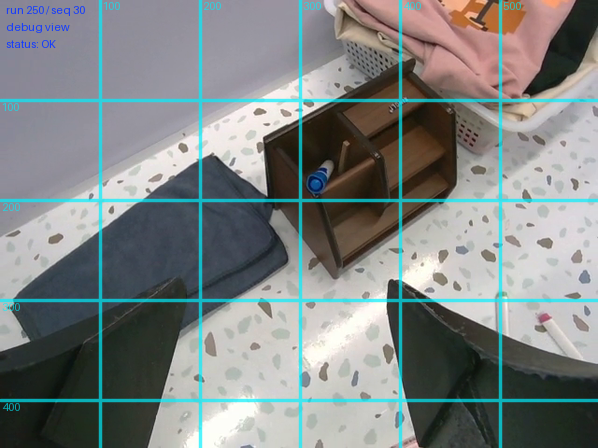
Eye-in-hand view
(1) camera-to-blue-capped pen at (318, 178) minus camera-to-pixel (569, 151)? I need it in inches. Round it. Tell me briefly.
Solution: Roughly -8 inches.
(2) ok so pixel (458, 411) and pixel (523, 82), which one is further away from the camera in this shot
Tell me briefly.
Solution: I think pixel (523, 82).
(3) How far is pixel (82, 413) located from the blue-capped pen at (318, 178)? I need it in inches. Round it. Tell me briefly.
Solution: It's about 10 inches.
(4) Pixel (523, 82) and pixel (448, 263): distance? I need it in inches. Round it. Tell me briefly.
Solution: It's about 9 inches.
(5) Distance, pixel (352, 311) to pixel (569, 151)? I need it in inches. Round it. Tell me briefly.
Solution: About 16 inches, straight-line.
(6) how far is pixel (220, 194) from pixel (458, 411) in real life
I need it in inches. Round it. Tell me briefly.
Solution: ~17 inches
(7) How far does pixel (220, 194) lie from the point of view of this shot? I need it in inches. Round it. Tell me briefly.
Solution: 19 inches, roughly.
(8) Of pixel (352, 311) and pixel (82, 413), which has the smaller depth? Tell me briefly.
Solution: That would be pixel (82, 413).
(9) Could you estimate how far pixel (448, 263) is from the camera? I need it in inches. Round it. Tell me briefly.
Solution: Pixel (448, 263) sits about 18 inches away.
